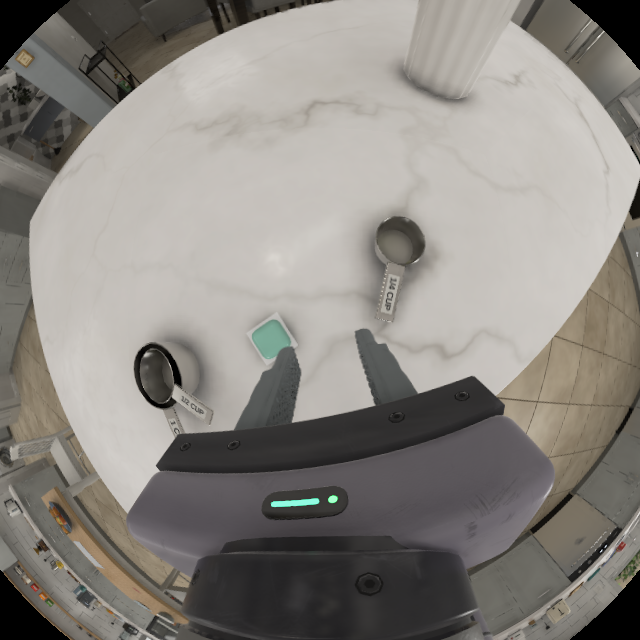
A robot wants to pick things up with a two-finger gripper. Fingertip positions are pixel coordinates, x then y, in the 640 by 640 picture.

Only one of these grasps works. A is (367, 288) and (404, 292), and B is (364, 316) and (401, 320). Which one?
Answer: A

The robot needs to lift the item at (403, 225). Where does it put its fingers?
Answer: [[369, 259], [421, 267]]

